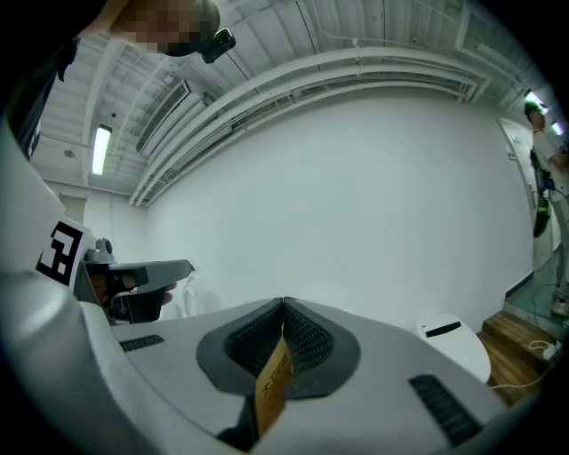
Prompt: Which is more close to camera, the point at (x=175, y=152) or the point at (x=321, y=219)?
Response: point at (x=321, y=219)

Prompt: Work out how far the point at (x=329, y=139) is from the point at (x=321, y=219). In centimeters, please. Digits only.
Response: 76.3

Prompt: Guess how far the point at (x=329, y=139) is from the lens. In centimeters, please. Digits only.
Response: 107.0

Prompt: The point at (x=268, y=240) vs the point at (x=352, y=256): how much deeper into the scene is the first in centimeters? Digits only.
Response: 26.3

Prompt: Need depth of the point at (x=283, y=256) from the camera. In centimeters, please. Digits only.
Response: 109.3

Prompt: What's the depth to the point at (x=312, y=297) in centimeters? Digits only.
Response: 96.1

